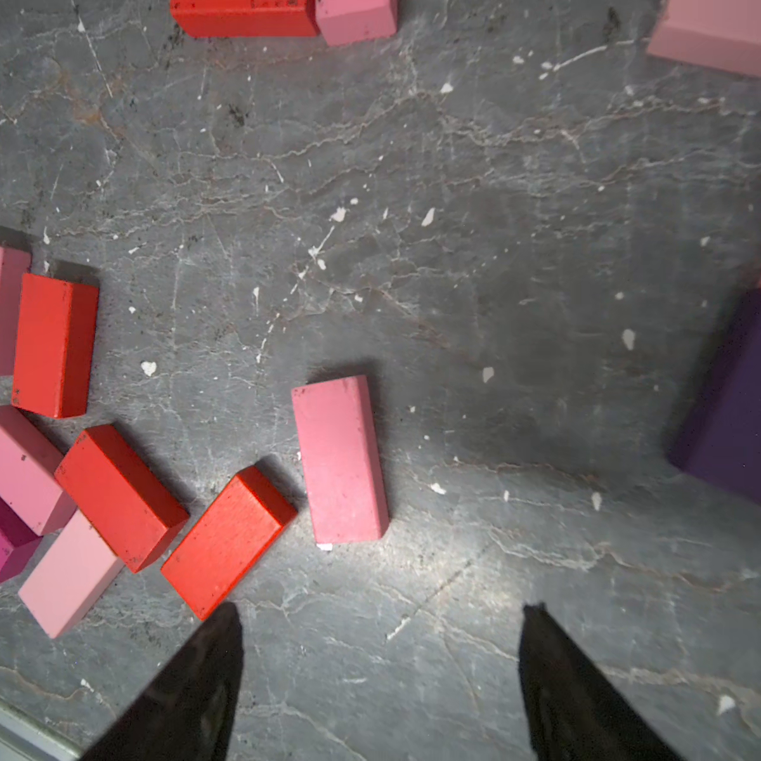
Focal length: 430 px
the light pink foot block at pixel 338,445 est. width: 1.2 inches
